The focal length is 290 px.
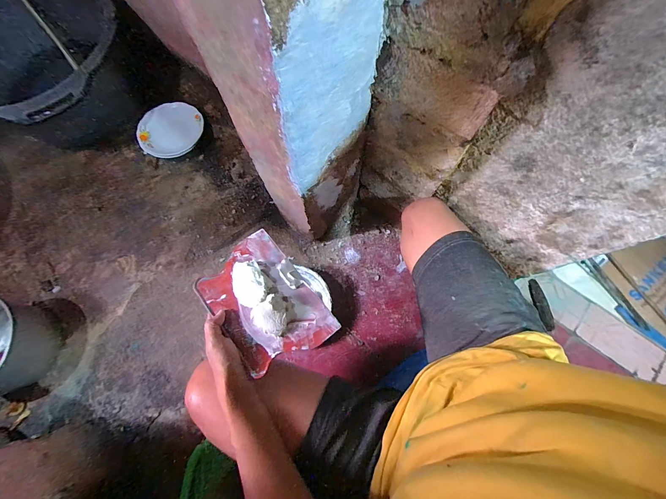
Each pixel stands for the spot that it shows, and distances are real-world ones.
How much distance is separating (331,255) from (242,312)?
39.8 cm

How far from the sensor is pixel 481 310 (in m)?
0.483

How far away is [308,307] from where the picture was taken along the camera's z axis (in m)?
0.450

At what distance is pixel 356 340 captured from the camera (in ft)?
2.403

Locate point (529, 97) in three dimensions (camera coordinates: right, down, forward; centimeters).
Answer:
(25.2, -19.5, 37.1)

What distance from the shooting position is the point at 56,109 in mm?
876

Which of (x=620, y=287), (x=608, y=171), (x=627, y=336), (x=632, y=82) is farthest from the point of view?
(x=620, y=287)

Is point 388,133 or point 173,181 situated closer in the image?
point 388,133

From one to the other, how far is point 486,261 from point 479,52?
1.077ft

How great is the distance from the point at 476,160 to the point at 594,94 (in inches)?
7.35

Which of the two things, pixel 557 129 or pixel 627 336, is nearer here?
pixel 557 129

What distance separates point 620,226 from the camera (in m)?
0.429

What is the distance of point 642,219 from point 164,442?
3.323 ft

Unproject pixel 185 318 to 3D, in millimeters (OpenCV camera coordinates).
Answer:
(-387, 182, 759)

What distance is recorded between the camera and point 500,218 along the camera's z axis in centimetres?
59.0

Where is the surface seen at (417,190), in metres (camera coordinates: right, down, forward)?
(0.179, -0.126, 0.614)

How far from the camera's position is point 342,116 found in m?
0.426

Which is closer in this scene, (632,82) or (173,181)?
(632,82)

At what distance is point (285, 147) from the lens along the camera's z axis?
1.324ft

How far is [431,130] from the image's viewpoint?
0.455 metres

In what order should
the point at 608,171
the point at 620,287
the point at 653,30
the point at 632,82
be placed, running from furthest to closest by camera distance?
the point at 620,287 → the point at 608,171 → the point at 632,82 → the point at 653,30

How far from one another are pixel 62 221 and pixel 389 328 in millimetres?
1004

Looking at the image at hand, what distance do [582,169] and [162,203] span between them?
1.015 m
